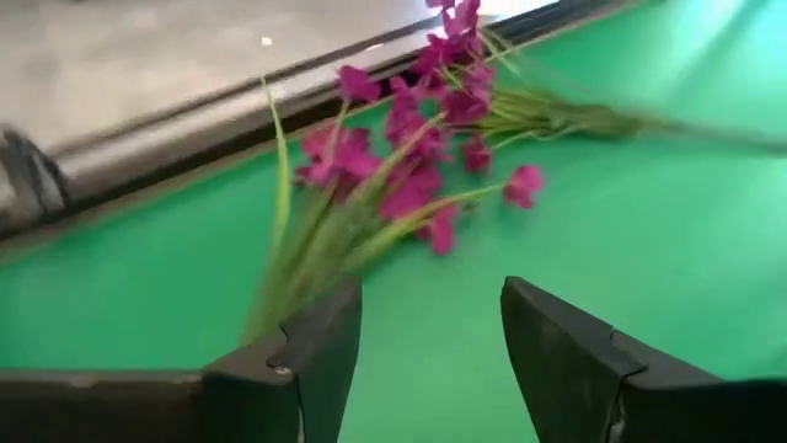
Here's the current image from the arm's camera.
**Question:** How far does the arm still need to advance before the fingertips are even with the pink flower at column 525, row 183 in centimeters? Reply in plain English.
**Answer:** About 17.9 centimetres, forward only.

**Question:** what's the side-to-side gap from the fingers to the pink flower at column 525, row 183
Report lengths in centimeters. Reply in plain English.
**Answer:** About 8.0 centimetres right, I think.

